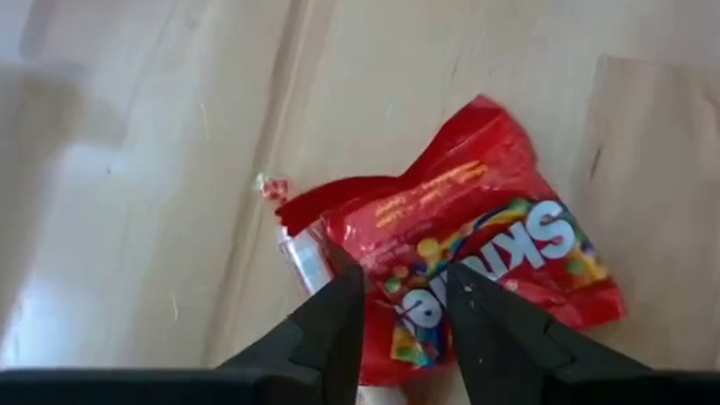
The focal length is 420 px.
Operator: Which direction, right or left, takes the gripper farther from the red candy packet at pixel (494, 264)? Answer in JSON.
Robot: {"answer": "left"}
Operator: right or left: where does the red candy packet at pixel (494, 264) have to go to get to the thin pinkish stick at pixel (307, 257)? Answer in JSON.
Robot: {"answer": "left"}
